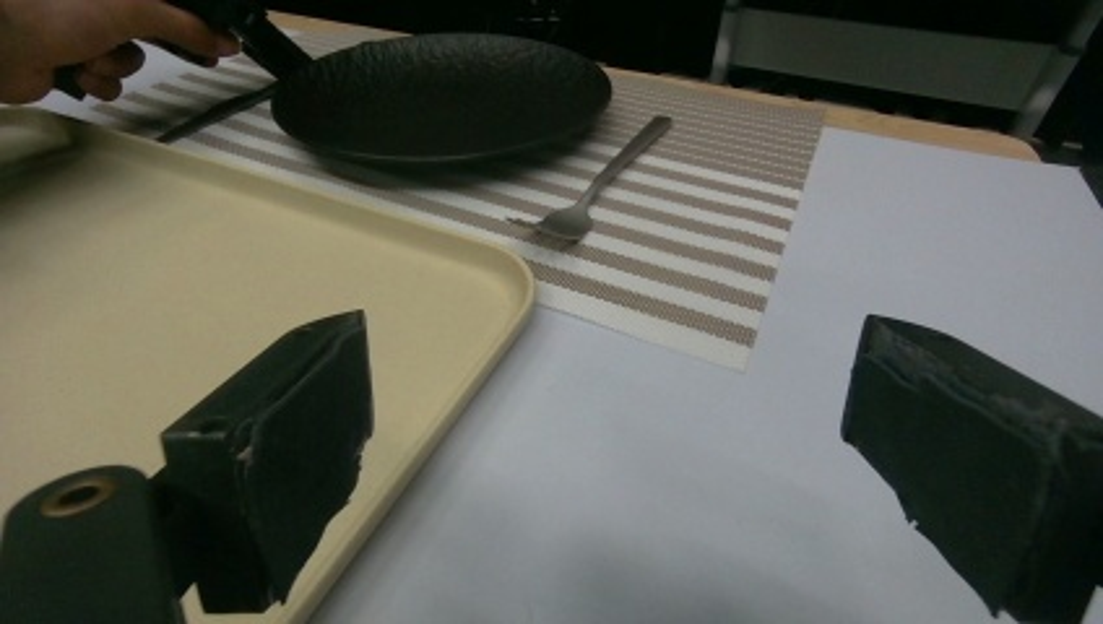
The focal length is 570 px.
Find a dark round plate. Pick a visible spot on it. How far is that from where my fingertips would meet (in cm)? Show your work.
Where the fingertips would meet: at (595, 344), depth ≈ 11.2 cm
Dark round plate: at (456, 97), depth ≈ 37.7 cm
Forward = object depth - fingertip depth = 37.7 - 11.2 = 26.5 cm
Right of the fingertips ≈ -7.2 cm
Down from the fingertips ≈ -14.9 cm
Distance = √(forward² + right² + down²) = √(26.5² + (-7.2)² + (-14.9)²) = 31.2 cm
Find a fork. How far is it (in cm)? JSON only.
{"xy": [568, 222], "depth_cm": 27.8}
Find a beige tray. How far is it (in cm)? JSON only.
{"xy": [172, 256], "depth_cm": 25.1}
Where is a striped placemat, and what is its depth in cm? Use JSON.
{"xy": [667, 274], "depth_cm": 25.1}
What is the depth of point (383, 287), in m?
0.237
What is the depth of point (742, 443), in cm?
18.5
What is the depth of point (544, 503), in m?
0.168
